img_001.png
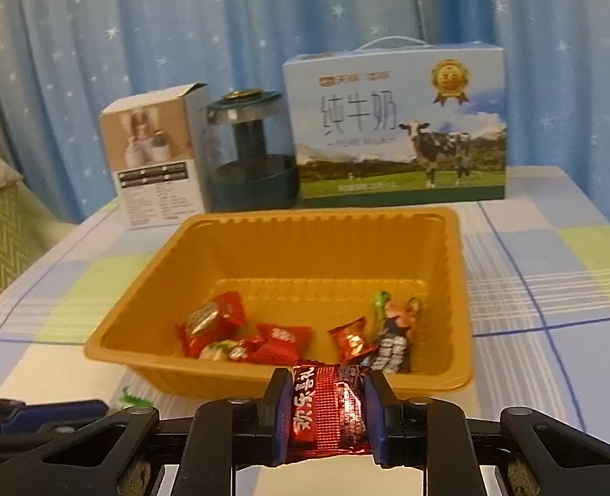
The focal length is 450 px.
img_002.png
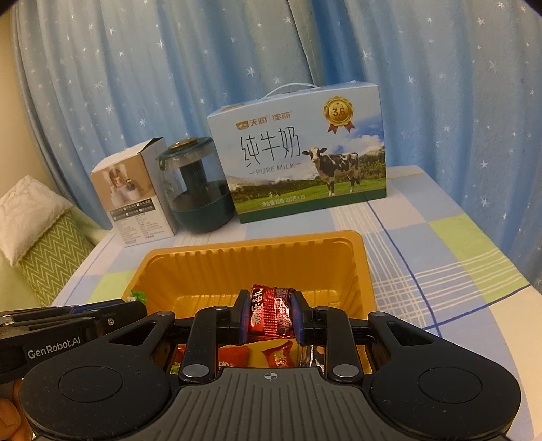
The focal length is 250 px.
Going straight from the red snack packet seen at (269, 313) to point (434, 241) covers 30 cm.
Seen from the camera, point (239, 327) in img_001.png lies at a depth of 39 cm.
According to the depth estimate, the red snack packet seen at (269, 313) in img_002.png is 12 cm from the camera.
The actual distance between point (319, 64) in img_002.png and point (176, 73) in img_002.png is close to 42 cm.
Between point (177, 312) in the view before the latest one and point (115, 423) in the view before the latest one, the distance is 33 cm.
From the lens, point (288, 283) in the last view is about 29 cm away.
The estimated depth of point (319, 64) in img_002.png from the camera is 47 cm.
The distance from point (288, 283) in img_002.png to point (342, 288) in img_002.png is 6 cm.
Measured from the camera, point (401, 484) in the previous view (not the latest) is 25 cm away.
